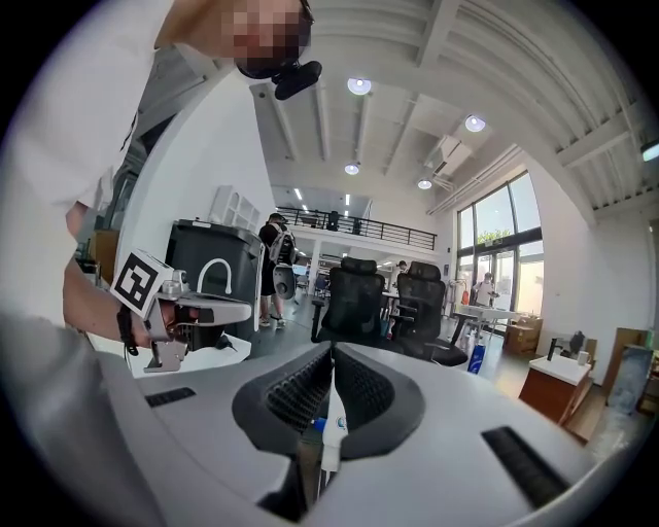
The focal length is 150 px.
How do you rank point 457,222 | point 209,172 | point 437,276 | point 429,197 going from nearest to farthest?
point 437,276
point 209,172
point 457,222
point 429,197

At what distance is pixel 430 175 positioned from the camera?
4.607m

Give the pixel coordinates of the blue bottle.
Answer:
[476, 355]

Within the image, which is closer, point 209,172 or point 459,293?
point 209,172

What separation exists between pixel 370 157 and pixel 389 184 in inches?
53.93

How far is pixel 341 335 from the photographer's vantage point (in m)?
1.043

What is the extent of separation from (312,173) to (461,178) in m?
5.557

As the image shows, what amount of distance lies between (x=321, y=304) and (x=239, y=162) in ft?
9.047

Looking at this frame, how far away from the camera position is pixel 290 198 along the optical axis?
6.577 metres

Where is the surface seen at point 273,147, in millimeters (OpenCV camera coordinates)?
(-2462, -4763, 5131)

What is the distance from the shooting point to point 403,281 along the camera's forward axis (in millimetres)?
1389

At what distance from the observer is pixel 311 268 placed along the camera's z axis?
582.9cm

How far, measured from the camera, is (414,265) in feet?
4.605

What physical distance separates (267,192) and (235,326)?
3304mm

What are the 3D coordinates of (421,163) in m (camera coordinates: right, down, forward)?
(3.263, -3.843, 4.734)

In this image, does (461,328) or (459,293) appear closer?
(461,328)

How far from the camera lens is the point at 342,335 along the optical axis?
1.051m

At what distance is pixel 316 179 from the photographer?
5796 millimetres
